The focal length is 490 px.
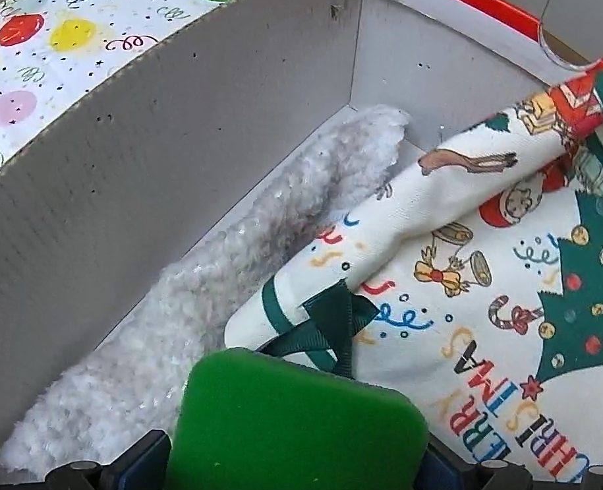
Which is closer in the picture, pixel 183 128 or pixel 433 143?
pixel 183 128

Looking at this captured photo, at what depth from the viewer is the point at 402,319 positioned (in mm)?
156

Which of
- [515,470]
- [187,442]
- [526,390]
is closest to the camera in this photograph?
[515,470]

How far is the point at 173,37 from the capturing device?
5.68 inches

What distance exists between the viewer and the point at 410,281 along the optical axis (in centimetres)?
15.7

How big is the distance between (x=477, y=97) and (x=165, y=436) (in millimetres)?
189

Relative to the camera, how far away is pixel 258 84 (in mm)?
195

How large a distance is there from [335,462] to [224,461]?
0.03 m

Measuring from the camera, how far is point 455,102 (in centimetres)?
22.1

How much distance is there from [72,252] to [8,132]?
0.573 feet

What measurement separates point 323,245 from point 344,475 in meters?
0.07

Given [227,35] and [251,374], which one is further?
[227,35]

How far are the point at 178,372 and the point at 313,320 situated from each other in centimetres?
5.5

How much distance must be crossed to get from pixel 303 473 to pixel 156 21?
1.073 feet

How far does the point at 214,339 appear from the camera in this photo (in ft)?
0.56

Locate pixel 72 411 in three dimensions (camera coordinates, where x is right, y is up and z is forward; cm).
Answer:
(-8.4, -5.8, 15.9)

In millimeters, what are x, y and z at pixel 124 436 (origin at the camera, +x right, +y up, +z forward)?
(-64, -67, 160)

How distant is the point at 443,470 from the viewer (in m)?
0.10

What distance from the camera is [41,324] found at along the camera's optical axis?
6.05 inches

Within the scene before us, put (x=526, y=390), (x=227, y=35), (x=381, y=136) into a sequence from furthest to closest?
(x=381, y=136)
(x=227, y=35)
(x=526, y=390)

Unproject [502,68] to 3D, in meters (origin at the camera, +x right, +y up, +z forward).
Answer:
(0.085, 0.078, 0.190)

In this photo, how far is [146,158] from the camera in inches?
6.42

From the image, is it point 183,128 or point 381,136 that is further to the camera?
point 381,136
